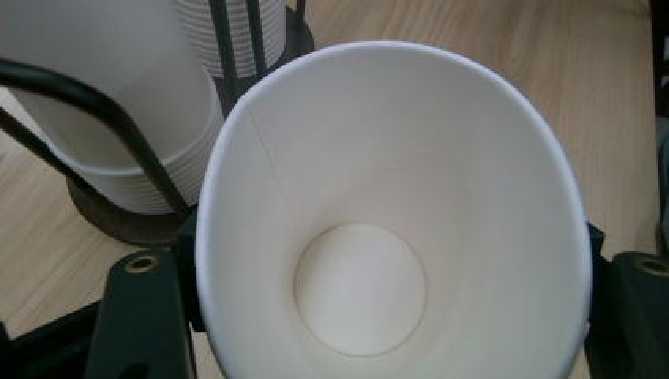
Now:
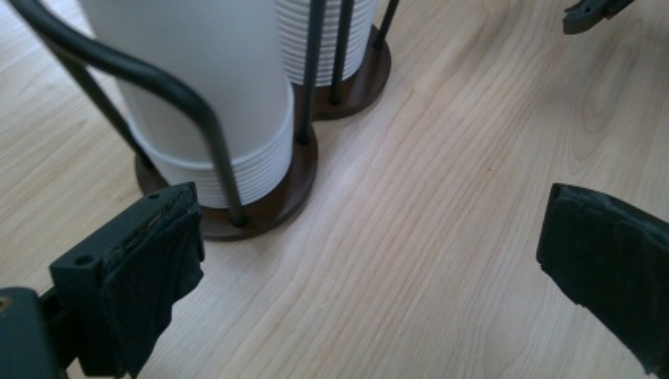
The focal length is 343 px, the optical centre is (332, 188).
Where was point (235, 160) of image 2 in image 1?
[166, 160]
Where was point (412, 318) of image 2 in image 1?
hidden
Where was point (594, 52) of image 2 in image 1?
[501, 3]
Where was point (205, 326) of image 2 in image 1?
hidden
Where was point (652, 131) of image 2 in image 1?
[562, 67]
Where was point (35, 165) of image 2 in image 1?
out of view
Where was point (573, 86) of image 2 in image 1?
[488, 37]
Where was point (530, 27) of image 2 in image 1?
out of view
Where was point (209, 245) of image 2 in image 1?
hidden
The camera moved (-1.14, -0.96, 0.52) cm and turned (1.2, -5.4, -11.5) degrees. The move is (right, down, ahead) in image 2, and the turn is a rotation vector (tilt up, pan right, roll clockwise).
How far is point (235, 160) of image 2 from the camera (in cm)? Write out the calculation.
Same point in image 1: (166, 160)
Lens distortion: small
With the camera's turn undone = (166, 160) rotated by (-1.2, 5.4, 11.5) degrees = (212, 140)
Shift in x = 212 - 235 = -23 px
Pixels from centre = 212 - 332 = -120 px
Depth = (focal length * move right - pixels from centre * move ahead) / shift = (343 * (-1.14) - (-120) * 0.52) / (-23) = (-391.02 - (-62.4)) / (-23) = -328.62 / (-23) = 14.3 cm
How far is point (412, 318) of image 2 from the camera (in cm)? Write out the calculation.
Same point in image 1: hidden, so can't triangulate
Depth by eye: about 18.8 cm
